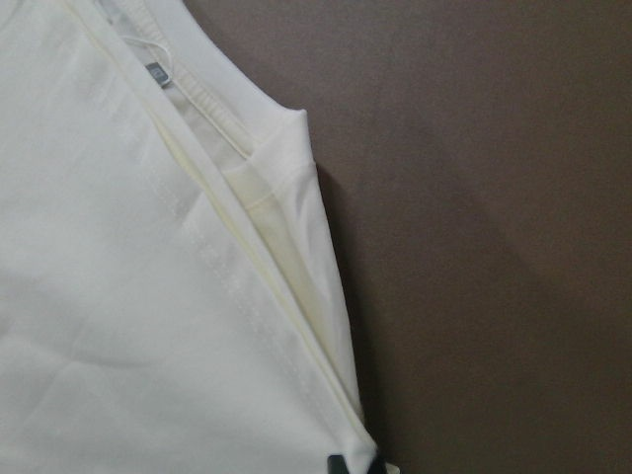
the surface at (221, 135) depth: 0.224m
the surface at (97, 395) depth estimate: 0.230m
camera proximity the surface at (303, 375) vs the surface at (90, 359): The surface at (303, 375)
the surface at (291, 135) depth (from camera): 0.213m
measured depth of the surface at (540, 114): 0.196m
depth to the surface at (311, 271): 0.196m
